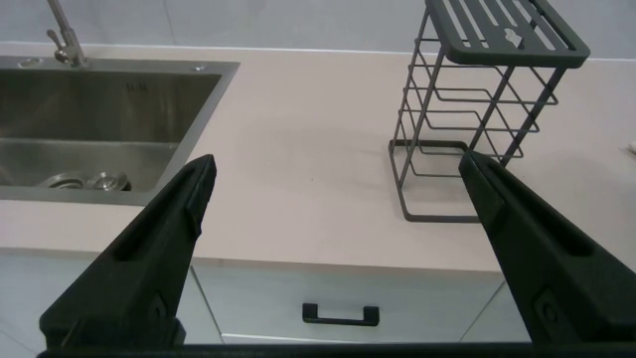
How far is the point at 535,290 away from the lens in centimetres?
8.7

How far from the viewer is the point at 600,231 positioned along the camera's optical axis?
0.380 metres

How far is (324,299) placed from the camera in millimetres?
410

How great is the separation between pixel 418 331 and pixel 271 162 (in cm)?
32.5

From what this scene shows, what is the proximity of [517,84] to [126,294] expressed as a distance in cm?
77.8

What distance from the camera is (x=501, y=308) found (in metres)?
0.417

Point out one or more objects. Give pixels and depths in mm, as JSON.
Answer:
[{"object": "steel sink", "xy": [99, 109], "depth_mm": 691}, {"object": "drawer handle", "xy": [340, 321], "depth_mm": 430}]

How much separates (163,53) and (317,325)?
0.657m

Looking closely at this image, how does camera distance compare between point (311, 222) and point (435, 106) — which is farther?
point (435, 106)

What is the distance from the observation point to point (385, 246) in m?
0.357

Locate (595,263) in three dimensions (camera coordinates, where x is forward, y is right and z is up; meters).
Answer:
(0.076, 0.066, -0.018)

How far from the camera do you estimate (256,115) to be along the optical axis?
54.1cm

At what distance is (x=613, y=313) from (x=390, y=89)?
0.599 metres

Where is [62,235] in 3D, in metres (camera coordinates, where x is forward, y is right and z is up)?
(0.357, -0.282, -0.055)

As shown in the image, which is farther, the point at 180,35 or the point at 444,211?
the point at 180,35

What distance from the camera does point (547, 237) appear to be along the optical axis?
8.4 centimetres

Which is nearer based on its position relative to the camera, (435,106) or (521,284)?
(521,284)

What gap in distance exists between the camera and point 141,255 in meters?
0.082
